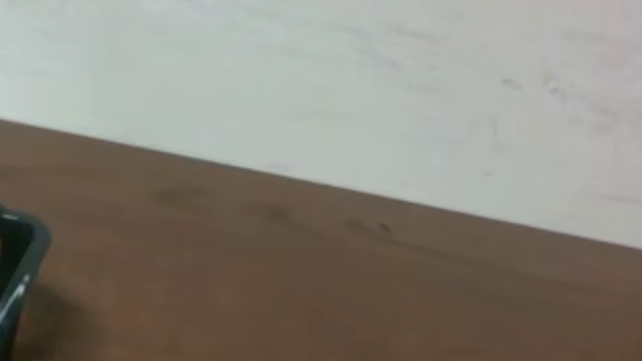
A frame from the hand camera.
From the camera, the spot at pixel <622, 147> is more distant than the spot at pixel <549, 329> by 6.0in.
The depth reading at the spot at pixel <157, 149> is 23.6in.
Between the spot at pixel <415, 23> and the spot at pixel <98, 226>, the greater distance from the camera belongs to the spot at pixel <415, 23>.
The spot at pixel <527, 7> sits 23.7in from the camera.
